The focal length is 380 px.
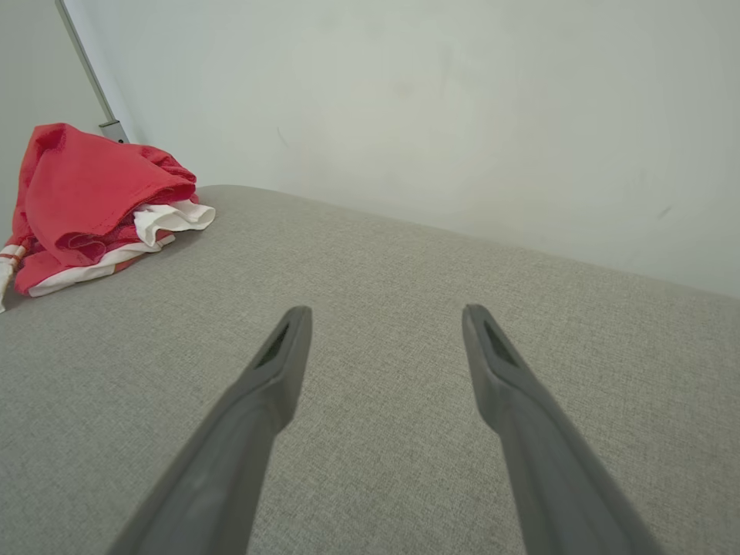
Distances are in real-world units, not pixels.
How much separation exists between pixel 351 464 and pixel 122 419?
13.7 centimetres

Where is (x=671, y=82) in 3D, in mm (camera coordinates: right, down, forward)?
(269, -175, 308)

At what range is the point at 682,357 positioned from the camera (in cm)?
20.6

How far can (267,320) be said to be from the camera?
266 mm

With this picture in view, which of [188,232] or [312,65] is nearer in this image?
[188,232]

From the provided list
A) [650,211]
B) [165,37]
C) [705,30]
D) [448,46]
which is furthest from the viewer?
[165,37]

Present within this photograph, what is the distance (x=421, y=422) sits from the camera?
192mm

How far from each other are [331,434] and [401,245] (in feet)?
0.631

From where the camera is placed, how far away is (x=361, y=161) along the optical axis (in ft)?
1.846

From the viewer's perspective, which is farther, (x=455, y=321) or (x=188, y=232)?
(x=188, y=232)

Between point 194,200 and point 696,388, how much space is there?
46.0cm

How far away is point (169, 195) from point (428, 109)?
0.307 metres

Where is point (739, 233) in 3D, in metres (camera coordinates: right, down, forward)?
(0.358, -0.043, 0.330)

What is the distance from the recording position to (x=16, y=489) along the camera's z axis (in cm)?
19.9

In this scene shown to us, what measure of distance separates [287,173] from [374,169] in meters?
0.191

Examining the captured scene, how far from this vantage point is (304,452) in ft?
0.615

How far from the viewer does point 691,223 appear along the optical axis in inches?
13.88

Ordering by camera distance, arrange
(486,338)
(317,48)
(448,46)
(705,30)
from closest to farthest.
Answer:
(486,338)
(705,30)
(448,46)
(317,48)

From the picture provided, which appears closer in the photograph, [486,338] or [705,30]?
[486,338]

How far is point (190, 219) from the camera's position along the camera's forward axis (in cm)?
39.2

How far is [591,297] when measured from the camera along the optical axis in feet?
0.852

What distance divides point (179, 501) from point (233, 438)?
0.50 inches

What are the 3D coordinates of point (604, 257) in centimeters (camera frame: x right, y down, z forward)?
(27.6, -2.4, 42.2)
